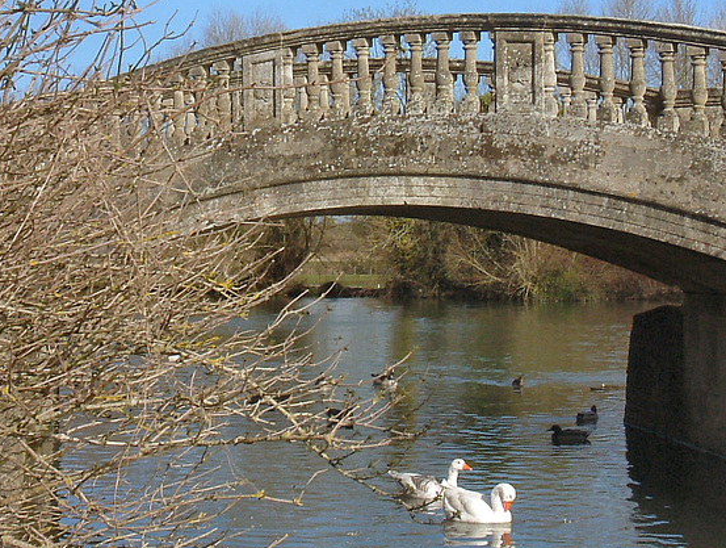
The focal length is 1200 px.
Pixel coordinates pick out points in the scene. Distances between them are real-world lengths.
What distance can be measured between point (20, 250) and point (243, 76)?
612 cm

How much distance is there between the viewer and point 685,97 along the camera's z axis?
11783mm

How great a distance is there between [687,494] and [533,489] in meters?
1.42

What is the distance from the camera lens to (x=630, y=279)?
116ft

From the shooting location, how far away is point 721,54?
412 inches

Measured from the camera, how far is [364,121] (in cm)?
1026

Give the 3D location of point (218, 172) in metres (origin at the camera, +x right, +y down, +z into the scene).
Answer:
(-1.23, -0.86, 10.32)

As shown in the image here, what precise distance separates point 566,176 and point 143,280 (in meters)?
6.26

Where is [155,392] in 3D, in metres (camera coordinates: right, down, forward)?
(-0.93, 0.53, 5.38)

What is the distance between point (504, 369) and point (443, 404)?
13.6 feet

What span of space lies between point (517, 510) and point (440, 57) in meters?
3.93

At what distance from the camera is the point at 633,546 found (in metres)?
9.23

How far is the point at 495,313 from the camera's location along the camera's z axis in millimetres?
33112

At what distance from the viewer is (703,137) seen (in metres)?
10.3

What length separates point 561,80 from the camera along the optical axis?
38.0 feet

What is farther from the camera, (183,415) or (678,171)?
(678,171)

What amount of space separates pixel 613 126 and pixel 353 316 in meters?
25.4

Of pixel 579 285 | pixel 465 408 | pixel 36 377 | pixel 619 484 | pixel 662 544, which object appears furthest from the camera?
pixel 579 285

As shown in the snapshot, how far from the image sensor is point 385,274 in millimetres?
40624

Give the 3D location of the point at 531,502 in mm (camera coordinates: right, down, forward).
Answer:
(1487, 2022, 10506)

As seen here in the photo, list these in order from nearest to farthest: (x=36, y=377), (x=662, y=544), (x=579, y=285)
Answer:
(x=36, y=377) < (x=662, y=544) < (x=579, y=285)

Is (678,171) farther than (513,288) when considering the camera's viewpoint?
No

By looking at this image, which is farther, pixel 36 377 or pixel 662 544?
pixel 662 544
